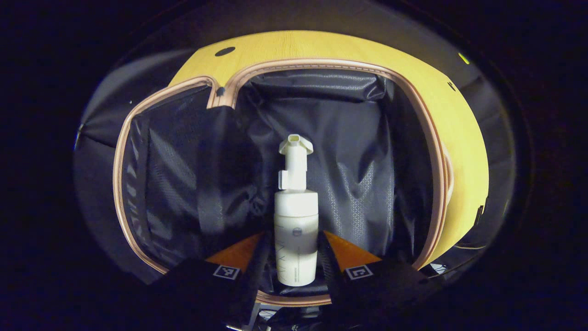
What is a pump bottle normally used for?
It is normally used to hold and dispense a liquid or foam, such as soap or cleanser.
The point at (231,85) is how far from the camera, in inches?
5.6 inches
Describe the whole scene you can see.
I'm looking down at an open bag or case with a shiny dark lining and a pinkish-tan trimmed edge, resting on a yellowish surface. A white pump bottle lies in the middle, with my two gripper fingers on either side of its lower end. The area around the edges of the view is very dark.
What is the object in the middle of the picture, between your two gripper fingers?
It is a white bottle with a pump top.
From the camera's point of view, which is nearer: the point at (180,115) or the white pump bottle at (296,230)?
The white pump bottle at (296,230)
